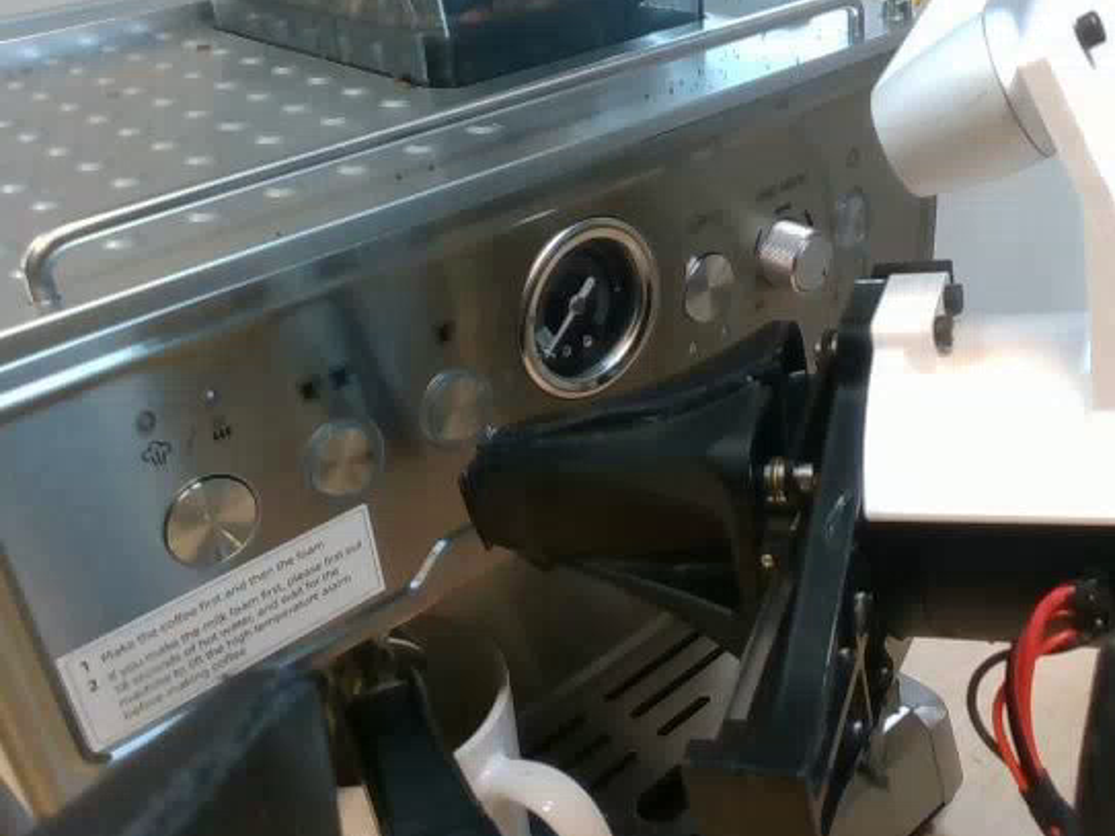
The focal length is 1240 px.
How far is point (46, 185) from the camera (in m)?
0.275
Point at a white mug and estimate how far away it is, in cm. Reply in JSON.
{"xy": [541, 810], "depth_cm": 36.2}
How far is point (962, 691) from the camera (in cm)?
58.6
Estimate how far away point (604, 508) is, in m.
0.249
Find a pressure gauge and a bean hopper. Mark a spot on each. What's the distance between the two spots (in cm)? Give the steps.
Pressure gauge: at (588, 309), depth ≈ 30.7 cm
Bean hopper: at (442, 1), depth ≈ 31.8 cm
Difference in the image plane ≈ 8.8 cm
Depth difference = 31.8 − 30.7 = 1.1 cm
Straight-line distance = √(difference in the image plane² + depth difference²) = √(8.8² + 1.1²) = 8.9 cm
